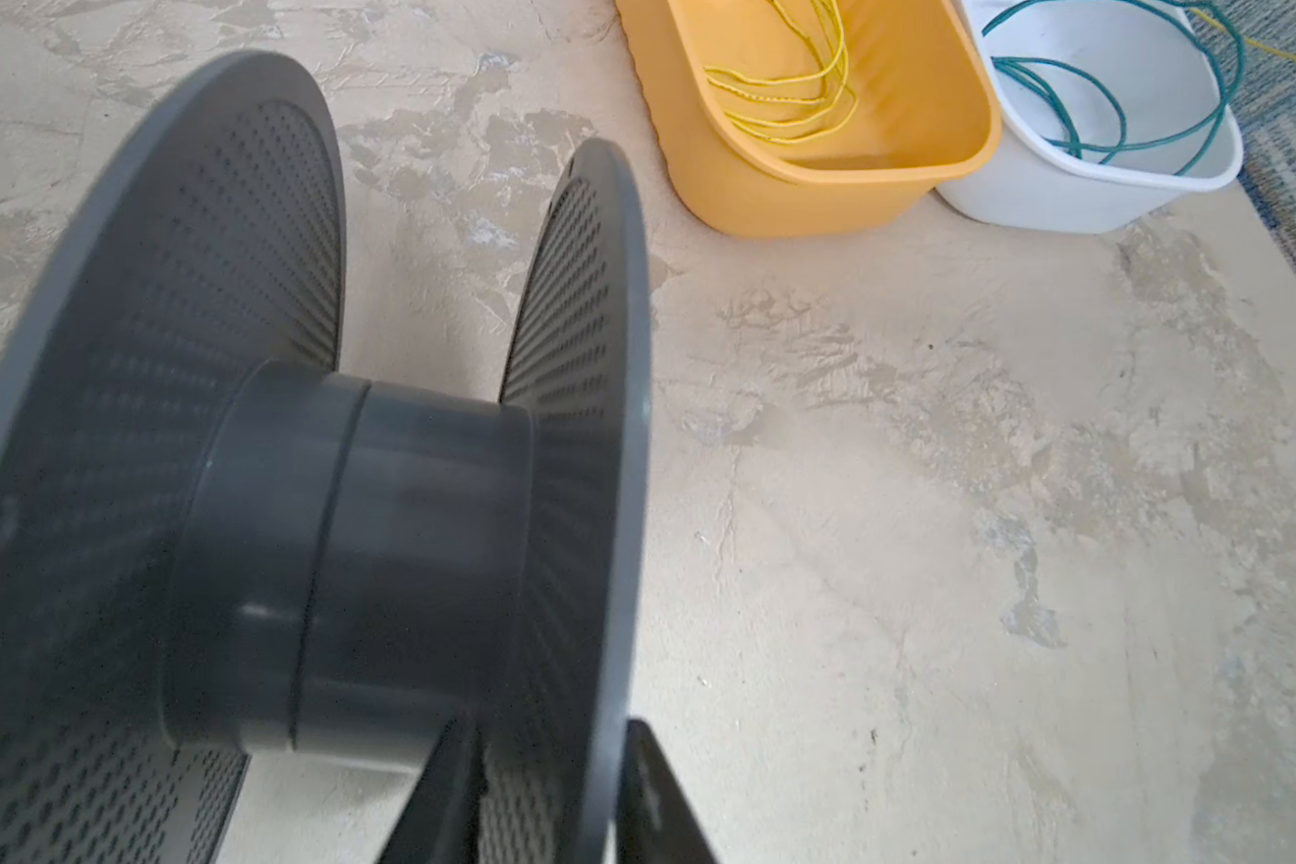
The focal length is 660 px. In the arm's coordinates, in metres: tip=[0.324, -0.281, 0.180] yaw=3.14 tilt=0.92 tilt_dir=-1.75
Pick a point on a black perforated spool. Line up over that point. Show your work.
Black perforated spool: at (360, 549)
Spot straight below the gripper: (544, 765)
Error right in the image ≈ -0.029 m
Error up in the image ≈ 0.030 m
Image right, in the arm's axes = (cos(yaw), sin(yaw)) = (cos(3.14), sin(3.14)) = (-1.000, 0.002)
Image up, in the arm's axes = (-sin(yaw), cos(yaw)) = (-0.002, -1.000)
Move = error right × image right + error up × image up = -0.029 × (-1.000, 0.002) + 0.030 × (-0.002, -1.000) = (0.029, -0.030) m
Target = tip + move = (0.324, -0.281) + (0.029, -0.030) = (0.353, -0.311) m
Length of the move = √(0.029² + (-0.030)²) = 0.042 m
Already lined up (within 0.02 m)? 0.042 ≥ 0.02, so no
